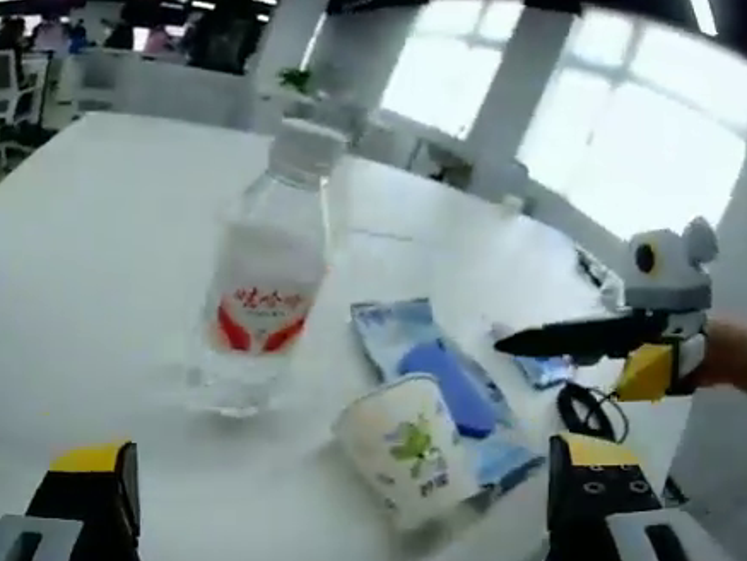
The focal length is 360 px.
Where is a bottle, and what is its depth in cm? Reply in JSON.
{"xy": [274, 243], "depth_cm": 15.2}
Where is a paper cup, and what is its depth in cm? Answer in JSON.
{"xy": [400, 436], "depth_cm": 18.0}
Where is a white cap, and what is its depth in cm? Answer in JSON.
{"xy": [308, 149], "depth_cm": 14.1}
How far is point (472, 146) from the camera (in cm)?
294.6
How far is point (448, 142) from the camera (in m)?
3.17
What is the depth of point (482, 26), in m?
2.69
